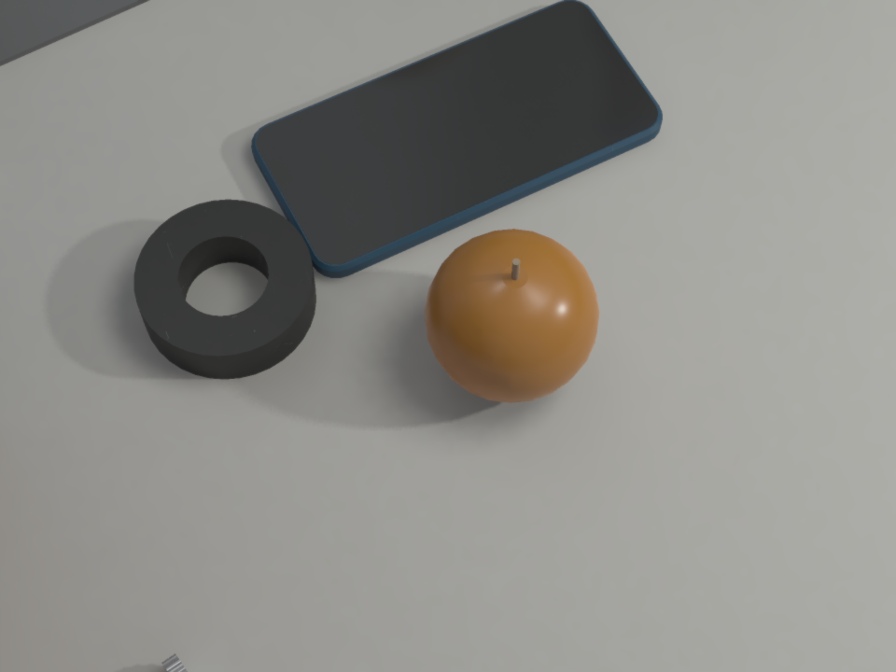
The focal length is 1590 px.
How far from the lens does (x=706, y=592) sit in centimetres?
52.9

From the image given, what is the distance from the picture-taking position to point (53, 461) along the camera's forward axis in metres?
0.55

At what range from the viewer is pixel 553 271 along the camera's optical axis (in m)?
0.52

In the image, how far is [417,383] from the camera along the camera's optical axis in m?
0.56

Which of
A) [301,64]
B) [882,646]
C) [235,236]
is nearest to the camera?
[882,646]

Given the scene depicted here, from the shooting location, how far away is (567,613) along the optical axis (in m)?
0.53

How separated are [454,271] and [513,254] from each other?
0.068ft

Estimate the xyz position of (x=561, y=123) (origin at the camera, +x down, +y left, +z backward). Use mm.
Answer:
(-81, -43, -603)

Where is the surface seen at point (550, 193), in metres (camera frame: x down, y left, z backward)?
(-0.054, -0.039, -0.599)

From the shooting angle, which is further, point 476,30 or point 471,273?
point 476,30

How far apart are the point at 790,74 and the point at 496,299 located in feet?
0.60

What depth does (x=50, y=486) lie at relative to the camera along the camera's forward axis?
54.5cm

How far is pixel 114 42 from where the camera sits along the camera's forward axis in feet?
2.06

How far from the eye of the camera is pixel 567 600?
52.7cm

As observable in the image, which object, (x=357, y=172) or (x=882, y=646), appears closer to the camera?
(x=882, y=646)

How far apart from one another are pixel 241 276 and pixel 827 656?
245 mm

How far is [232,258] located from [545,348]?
0.431 ft

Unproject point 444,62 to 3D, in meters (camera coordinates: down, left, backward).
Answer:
(-0.106, 0.001, -0.616)

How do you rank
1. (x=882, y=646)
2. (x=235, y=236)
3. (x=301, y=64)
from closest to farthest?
(x=882, y=646) < (x=235, y=236) < (x=301, y=64)

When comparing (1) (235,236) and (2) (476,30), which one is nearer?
(1) (235,236)

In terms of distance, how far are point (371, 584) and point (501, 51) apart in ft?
0.71

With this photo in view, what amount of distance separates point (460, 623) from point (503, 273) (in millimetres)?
116

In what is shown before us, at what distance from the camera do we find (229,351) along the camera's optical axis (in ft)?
1.79
